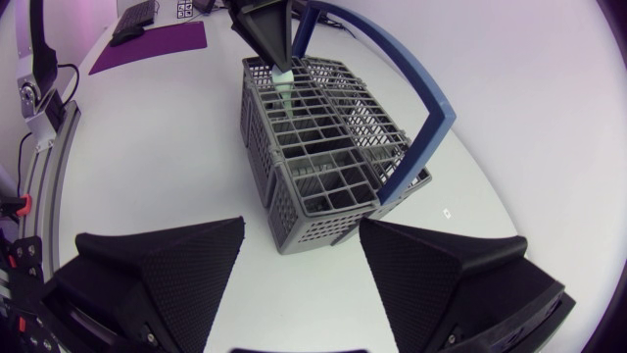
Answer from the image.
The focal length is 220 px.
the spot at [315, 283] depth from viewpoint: 23 cm
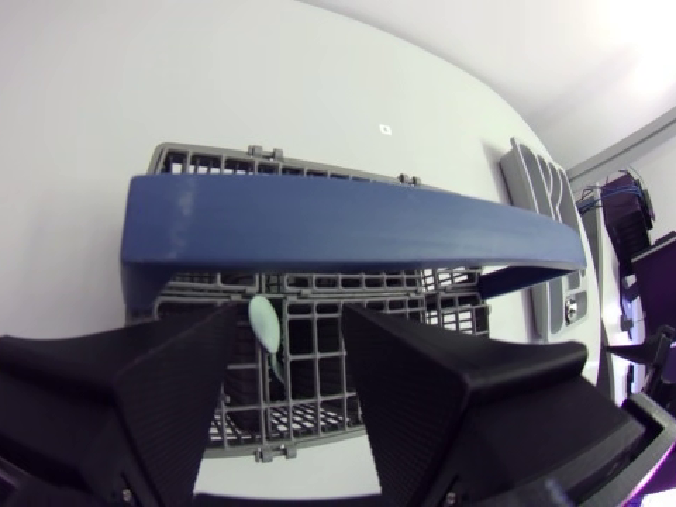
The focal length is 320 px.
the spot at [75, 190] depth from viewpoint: 20 cm
